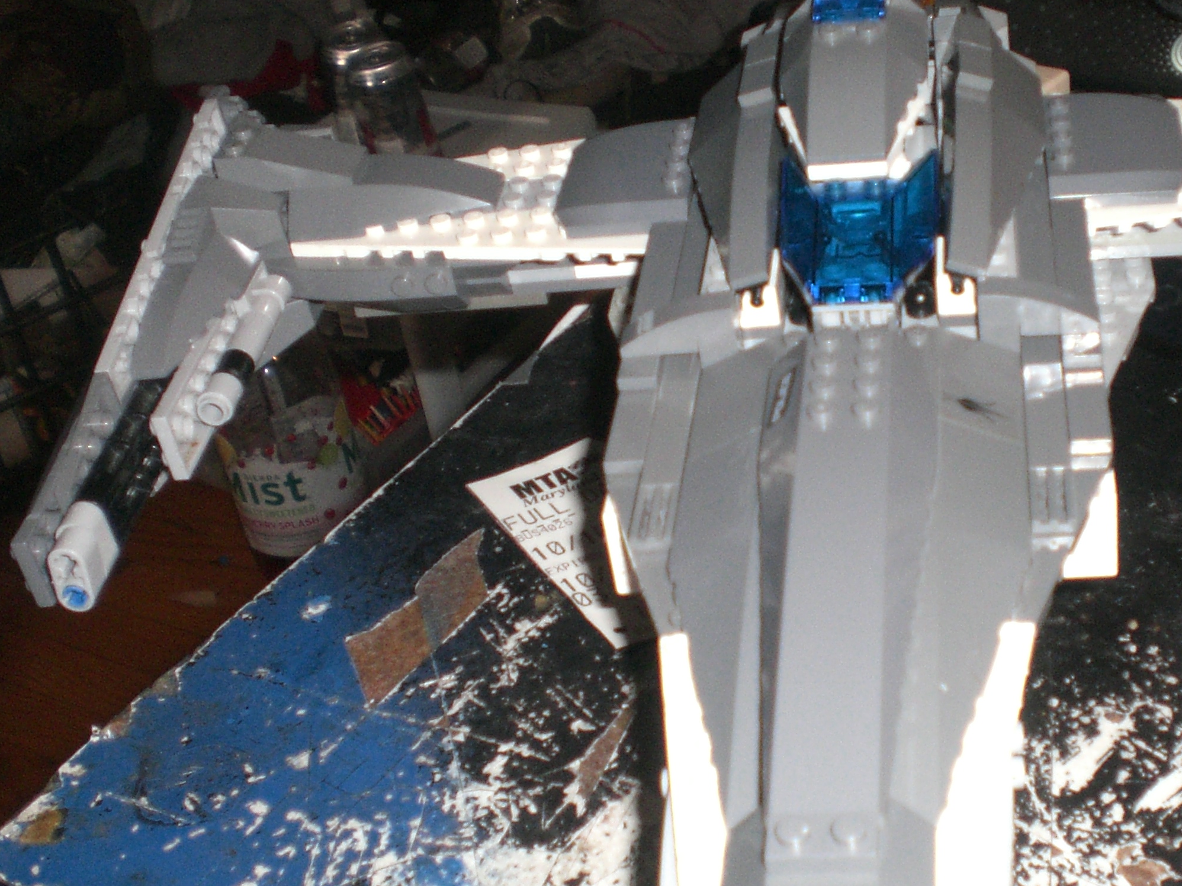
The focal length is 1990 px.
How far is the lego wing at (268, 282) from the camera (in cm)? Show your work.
Edges: (16, 538), (693, 126)
Physical span: about 17.2 cm
Apparent span = sqrt((693 - 16)^2 + (538 - 126)^2) = 793 px
Distance from the camera = focal length * physical span / apparent span = 1990 * 17.2 / 793 = 43.2 cm
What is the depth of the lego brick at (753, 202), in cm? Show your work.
Edges: (763, 90), (747, 288)
Physical span: about 4.4 cm
Apparent span = sqrt((763 - 747)^2 + (288 - 90)^2) = 199 px
Distance from the camera = focal length * physical span / apparent span = 1990 * 4.4 / 199 = 44.0 cm
